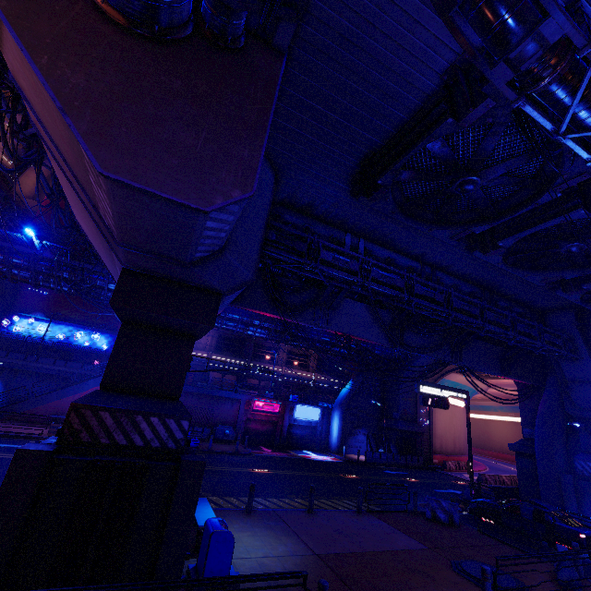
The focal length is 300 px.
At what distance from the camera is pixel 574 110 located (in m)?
5.41

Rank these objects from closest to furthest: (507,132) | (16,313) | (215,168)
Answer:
(215,168)
(507,132)
(16,313)

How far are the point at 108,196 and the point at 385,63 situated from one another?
7.27 meters

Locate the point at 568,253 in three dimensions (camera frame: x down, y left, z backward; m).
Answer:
(-1.66, -10.75, -11.64)

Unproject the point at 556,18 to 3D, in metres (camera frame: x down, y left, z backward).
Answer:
(-4.03, -3.80, -4.30)

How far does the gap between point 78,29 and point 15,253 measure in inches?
988

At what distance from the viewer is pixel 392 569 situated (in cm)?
933

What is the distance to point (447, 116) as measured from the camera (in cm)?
731

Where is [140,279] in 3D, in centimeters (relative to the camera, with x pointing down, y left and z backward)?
(-48, 456, -871)

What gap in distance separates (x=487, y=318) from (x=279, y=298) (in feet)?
35.5

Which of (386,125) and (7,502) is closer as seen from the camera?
(7,502)

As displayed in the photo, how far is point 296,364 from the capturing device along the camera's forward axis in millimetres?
42750

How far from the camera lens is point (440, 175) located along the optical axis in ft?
31.0

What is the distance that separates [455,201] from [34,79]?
11.6m

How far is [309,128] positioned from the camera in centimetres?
951

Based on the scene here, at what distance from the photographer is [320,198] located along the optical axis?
494 inches

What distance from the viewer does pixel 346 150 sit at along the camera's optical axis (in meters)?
10.1

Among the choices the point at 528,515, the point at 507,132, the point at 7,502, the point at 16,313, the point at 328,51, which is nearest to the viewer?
the point at 7,502

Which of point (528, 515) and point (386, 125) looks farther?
point (528, 515)

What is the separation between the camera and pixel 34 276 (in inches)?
908

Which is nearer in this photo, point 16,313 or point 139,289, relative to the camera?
point 139,289

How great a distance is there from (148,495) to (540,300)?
2274cm

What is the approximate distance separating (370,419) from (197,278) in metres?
34.1
